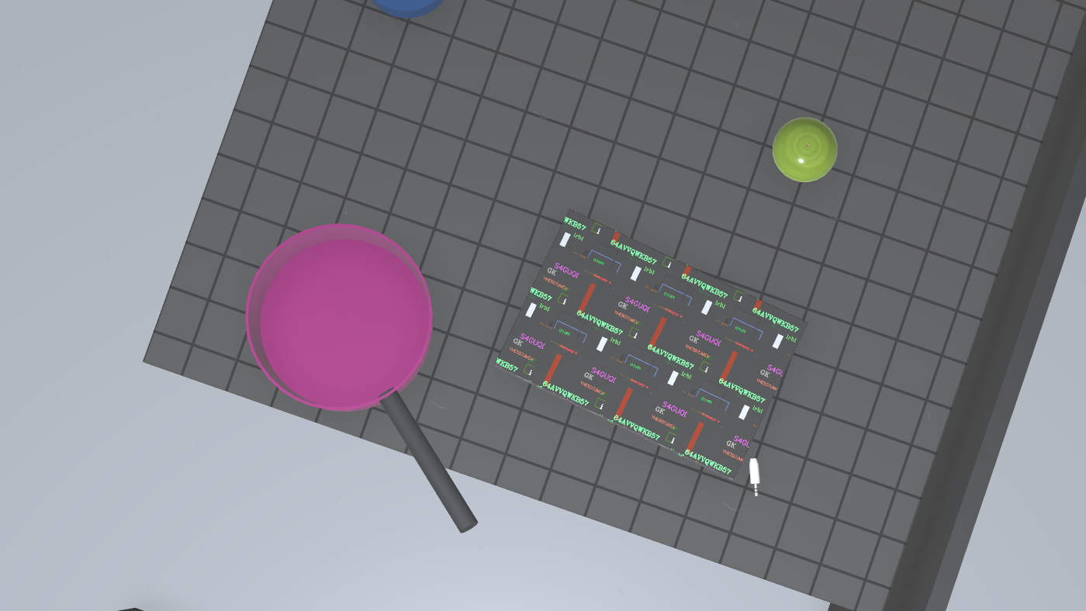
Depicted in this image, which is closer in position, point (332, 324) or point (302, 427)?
point (332, 324)

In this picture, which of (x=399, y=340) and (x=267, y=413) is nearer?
(x=399, y=340)

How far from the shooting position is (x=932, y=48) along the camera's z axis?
3.438m

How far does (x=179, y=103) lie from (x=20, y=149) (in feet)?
0.746

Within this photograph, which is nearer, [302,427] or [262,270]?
[262,270]

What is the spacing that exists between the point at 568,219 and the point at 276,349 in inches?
13.91

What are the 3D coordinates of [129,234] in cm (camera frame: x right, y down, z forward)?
(-56.8, -9.8, 424.4)

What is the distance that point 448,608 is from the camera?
165.59 inches

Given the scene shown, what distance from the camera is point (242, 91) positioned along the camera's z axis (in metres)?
3.433

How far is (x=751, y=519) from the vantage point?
133.80 inches

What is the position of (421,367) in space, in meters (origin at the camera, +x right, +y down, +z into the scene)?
(-0.134, 0.068, 3.409)

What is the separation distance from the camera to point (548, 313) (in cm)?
336.3

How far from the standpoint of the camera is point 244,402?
4.227 m

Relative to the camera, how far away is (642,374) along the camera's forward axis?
11.017ft

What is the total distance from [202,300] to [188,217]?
845 millimetres

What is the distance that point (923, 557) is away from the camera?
3.378 metres

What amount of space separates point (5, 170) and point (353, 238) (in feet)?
3.295
